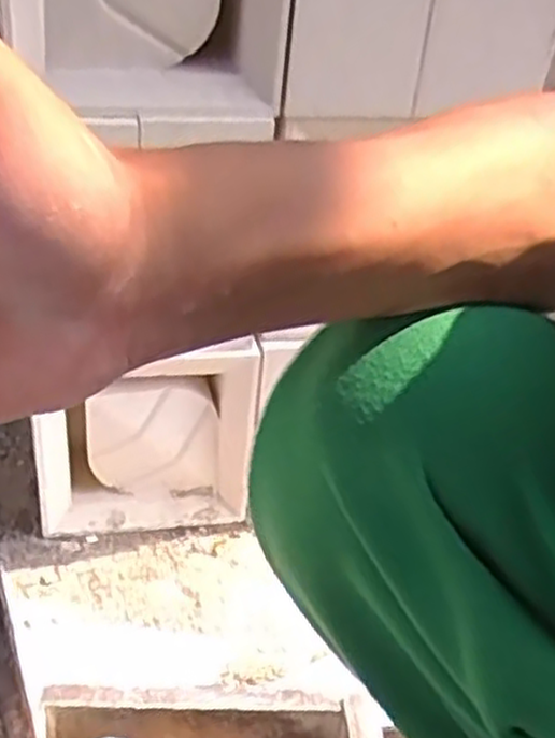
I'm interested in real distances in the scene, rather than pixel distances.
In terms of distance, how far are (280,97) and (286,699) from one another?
1.426 feet

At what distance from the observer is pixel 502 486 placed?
0.856 feet

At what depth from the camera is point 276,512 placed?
0.302m

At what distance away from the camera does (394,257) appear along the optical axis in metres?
0.249

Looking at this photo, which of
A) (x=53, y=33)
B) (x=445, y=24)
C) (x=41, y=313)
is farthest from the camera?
(x=445, y=24)

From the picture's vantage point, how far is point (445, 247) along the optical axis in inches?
10.21

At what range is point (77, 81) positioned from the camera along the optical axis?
608mm

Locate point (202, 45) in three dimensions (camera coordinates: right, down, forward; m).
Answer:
(-0.057, -0.242, 0.649)

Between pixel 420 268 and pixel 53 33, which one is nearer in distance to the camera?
pixel 420 268

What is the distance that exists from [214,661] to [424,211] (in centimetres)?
57.1

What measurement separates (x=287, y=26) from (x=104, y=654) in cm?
51.9

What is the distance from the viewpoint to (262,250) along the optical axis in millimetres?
213

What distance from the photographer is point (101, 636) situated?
712mm

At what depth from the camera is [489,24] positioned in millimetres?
663

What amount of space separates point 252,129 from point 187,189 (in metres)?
0.486

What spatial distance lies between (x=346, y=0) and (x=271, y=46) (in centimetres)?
6.2

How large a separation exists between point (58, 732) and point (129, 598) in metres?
0.208

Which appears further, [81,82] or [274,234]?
[81,82]

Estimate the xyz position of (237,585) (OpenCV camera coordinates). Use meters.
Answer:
(-0.039, 0.205, 0.792)

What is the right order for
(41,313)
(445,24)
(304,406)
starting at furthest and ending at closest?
1. (445,24)
2. (304,406)
3. (41,313)

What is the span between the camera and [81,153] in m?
0.152

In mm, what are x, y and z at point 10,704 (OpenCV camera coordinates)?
(-78, 97, 239)

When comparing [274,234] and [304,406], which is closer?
[274,234]
